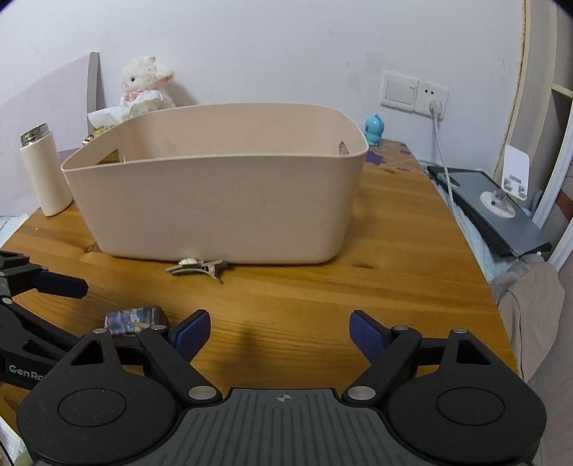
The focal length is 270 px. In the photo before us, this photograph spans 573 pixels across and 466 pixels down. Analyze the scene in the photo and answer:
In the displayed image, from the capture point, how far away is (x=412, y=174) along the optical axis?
45.7 cm

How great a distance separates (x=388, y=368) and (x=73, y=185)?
26.6 cm

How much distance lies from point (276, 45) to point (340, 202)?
20.57 inches

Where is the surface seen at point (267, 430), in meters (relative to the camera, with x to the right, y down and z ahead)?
(-0.004, 0.039, 0.043)

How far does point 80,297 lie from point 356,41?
67.4cm

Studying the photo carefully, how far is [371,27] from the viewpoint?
0.461 m

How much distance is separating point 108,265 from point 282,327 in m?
0.204

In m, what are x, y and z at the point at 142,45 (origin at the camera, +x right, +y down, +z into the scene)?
(-0.378, -0.511, 0.518)

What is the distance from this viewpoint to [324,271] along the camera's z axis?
0.258m

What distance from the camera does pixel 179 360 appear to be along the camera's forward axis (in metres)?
0.068

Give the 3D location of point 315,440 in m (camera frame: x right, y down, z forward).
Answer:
(0.006, 0.040, 0.040)

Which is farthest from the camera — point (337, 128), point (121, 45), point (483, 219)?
point (121, 45)

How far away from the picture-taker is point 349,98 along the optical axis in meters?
0.581

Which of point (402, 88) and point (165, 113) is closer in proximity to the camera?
point (165, 113)

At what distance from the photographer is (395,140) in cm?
62.6

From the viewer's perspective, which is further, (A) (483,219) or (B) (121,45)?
(B) (121,45)

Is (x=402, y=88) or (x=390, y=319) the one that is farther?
(x=402, y=88)

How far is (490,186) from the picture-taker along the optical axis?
0.531m

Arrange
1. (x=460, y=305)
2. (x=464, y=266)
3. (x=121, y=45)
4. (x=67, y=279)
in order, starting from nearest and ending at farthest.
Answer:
(x=67, y=279) < (x=460, y=305) < (x=464, y=266) < (x=121, y=45)

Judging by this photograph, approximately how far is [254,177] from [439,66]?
612mm

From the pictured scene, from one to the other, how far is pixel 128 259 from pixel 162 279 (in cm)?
5.8

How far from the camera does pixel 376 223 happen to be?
324 millimetres

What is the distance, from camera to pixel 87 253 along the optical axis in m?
0.267
